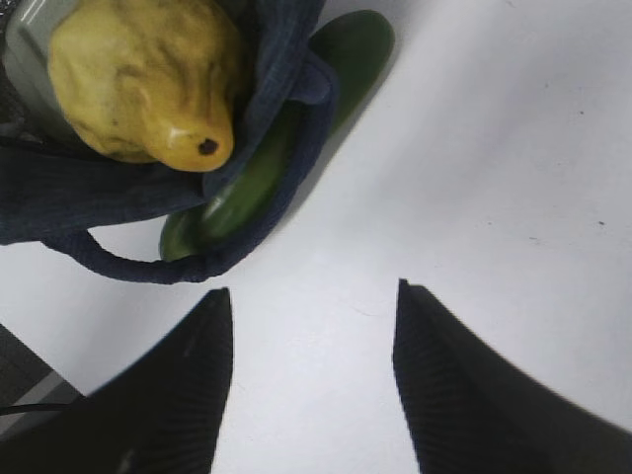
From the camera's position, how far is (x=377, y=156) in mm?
276

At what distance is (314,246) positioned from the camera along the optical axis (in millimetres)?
285

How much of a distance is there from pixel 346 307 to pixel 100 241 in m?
0.165

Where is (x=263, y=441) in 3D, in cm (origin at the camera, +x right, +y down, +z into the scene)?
(-3.3, 13.4, 29.3)

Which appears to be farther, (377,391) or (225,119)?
(377,391)

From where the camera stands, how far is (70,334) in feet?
1.053

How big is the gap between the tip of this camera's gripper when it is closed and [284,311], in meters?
0.172

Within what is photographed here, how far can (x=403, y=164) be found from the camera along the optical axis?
27.3 cm

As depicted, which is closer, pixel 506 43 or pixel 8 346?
pixel 506 43

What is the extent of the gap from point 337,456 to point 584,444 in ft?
0.819

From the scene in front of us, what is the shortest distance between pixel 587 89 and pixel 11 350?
142.8 cm

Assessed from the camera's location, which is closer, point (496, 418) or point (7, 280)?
point (496, 418)

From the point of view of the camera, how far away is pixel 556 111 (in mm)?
257

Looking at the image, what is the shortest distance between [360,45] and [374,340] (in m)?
0.161

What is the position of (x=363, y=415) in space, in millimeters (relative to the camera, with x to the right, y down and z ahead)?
(26, 113, 280)

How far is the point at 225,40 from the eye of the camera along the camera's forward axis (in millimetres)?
174

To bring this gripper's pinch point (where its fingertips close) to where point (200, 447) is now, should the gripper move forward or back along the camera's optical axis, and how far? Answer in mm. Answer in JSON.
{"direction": "back", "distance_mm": 28}

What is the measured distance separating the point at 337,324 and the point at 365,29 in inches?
6.41

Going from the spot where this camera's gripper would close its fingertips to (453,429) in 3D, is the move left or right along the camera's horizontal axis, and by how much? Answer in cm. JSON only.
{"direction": "right", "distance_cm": 2.3}

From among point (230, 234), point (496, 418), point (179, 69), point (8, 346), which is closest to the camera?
point (496, 418)

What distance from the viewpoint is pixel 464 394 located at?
0.245ft

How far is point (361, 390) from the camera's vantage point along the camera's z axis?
0.918ft

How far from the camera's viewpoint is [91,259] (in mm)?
195

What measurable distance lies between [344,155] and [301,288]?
3.24 inches

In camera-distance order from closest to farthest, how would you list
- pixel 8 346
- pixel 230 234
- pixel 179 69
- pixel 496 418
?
1. pixel 496 418
2. pixel 179 69
3. pixel 230 234
4. pixel 8 346

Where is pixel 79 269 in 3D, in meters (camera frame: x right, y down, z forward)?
(-0.156, 0.033, 0.319)

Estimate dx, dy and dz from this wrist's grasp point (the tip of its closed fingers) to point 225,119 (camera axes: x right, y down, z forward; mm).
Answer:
(-31, -60, 49)
